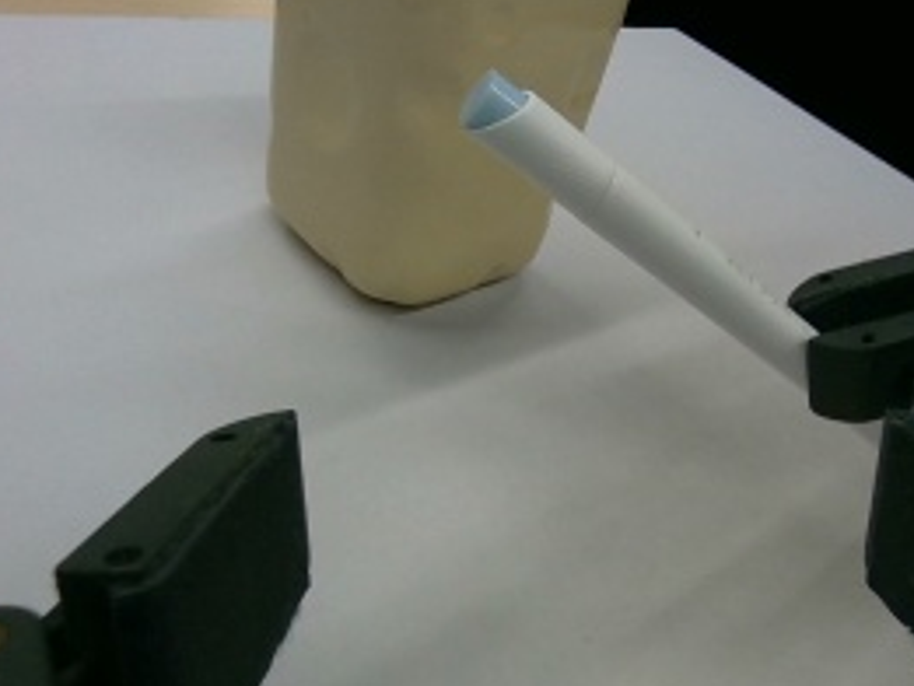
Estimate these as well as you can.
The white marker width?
0.013 metres

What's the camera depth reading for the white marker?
0.131 metres

